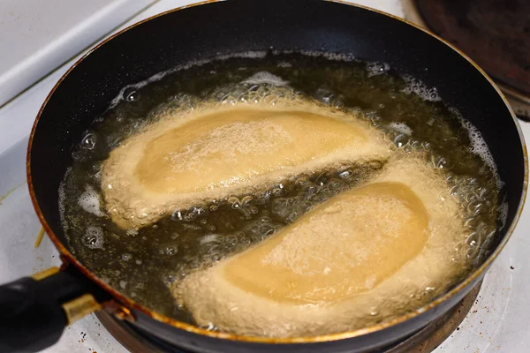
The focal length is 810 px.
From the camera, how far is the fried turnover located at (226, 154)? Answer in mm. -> 439 mm.
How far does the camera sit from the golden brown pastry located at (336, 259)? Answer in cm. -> 38.9 cm.
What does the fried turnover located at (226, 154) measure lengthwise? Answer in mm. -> 151 mm.
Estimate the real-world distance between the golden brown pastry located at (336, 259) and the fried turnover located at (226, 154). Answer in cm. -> 9.1 cm.
